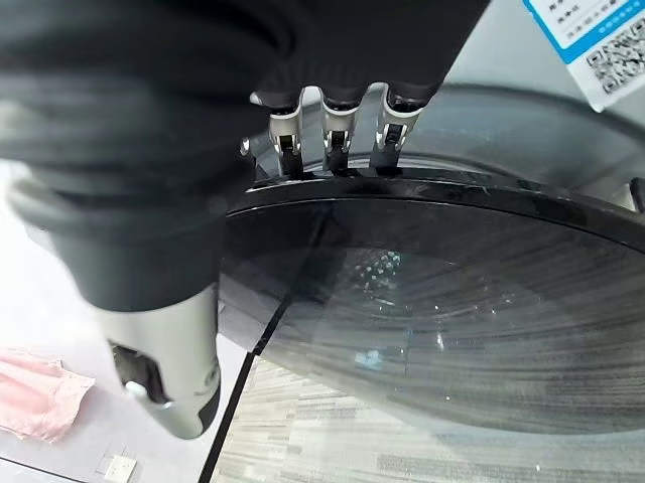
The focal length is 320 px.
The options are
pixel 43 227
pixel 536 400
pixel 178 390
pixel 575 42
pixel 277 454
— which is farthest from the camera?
pixel 277 454

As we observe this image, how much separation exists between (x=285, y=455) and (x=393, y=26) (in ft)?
3.59

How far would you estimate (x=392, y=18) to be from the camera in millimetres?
61

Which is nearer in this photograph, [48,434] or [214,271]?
[214,271]

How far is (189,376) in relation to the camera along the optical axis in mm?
100

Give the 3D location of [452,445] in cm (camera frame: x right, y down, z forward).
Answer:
(27.7, 36.2, 61.4)

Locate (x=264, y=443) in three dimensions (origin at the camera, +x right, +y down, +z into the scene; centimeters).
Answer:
(-14.3, 62.3, 106.7)

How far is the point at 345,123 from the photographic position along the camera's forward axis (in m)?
0.13

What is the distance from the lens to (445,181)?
0.389 ft

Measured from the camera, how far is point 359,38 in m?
0.07

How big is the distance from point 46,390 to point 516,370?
1347 millimetres

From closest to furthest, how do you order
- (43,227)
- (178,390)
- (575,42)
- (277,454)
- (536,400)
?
(43,227), (178,390), (575,42), (536,400), (277,454)

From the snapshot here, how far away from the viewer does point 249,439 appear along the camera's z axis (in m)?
1.15

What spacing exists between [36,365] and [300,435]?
2.969 feet

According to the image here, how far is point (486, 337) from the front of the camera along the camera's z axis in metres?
0.19

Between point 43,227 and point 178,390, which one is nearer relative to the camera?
point 43,227

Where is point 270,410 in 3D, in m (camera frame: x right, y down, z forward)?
(-0.133, 0.552, 1.149)

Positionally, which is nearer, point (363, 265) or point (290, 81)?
point (290, 81)

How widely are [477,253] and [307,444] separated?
94.1 centimetres

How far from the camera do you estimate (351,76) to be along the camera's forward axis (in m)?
0.08

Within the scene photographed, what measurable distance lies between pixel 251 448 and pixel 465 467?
0.77 m

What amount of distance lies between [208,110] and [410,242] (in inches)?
4.29

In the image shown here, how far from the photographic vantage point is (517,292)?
0.15m
